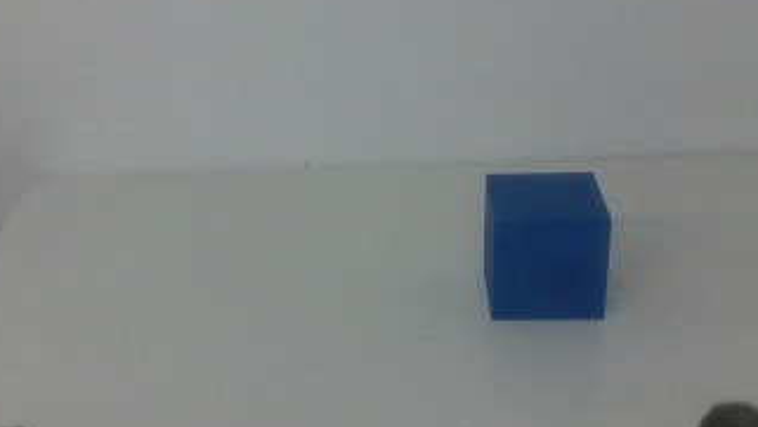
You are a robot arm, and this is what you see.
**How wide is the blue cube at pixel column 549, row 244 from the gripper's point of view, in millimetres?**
around 54 mm

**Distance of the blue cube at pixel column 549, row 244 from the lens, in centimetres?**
around 46.4 cm

